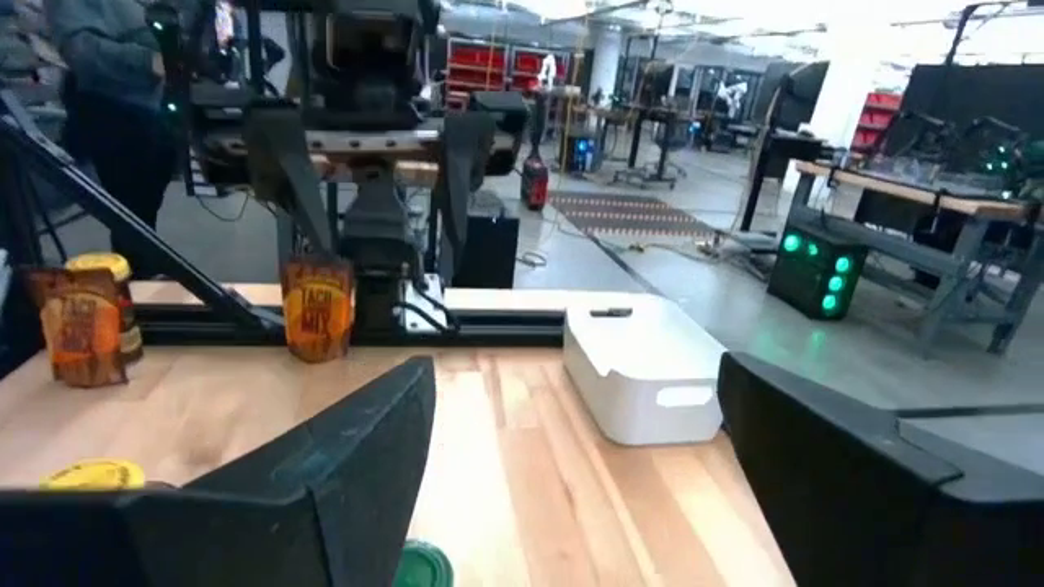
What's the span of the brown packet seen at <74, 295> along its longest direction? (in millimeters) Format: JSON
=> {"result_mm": 113}
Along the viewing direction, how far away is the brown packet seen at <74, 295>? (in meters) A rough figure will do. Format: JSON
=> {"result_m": 0.49}
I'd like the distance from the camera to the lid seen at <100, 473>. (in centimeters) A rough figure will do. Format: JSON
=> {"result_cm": 26}
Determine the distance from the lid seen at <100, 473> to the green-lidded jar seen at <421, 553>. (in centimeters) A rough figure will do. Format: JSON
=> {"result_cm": 17}
